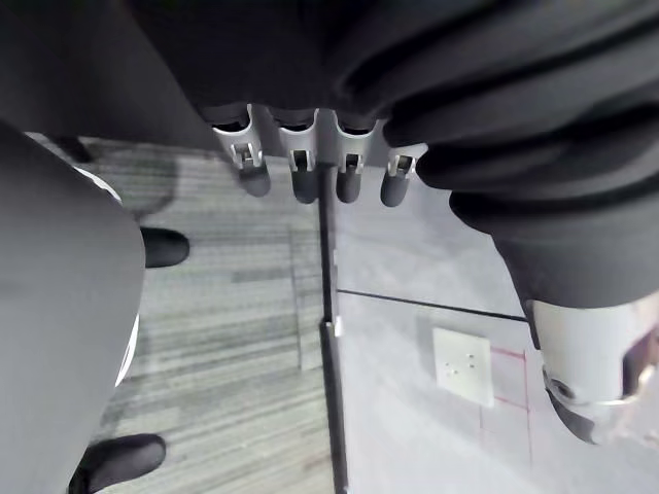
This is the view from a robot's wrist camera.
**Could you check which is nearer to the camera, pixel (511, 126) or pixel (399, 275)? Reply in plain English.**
Should be pixel (511, 126).

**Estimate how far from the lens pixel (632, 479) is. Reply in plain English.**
The depth is 248mm.

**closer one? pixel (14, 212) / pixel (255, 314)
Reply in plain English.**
The nearer one is pixel (14, 212).

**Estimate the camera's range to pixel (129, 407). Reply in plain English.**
Pixel (129, 407) sits about 540mm away.

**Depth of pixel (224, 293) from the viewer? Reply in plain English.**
That's 616mm.

